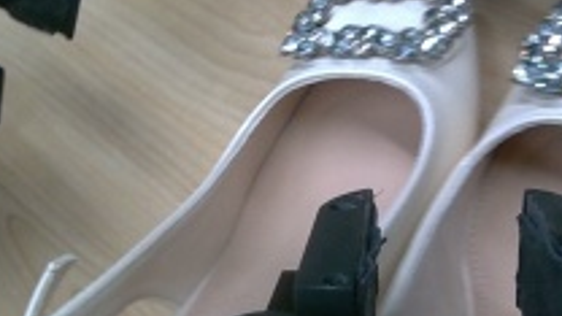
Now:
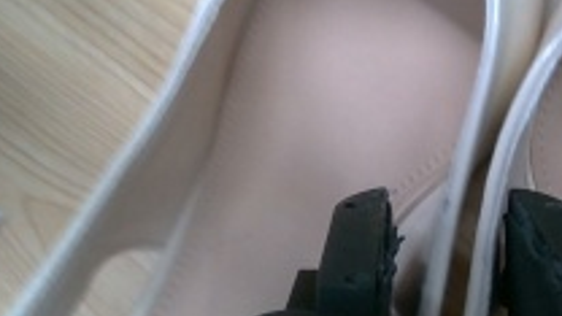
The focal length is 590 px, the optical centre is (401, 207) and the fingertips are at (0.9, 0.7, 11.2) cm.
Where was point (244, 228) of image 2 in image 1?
[245, 291]
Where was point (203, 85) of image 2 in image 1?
[230, 191]
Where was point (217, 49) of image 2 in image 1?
[244, 167]
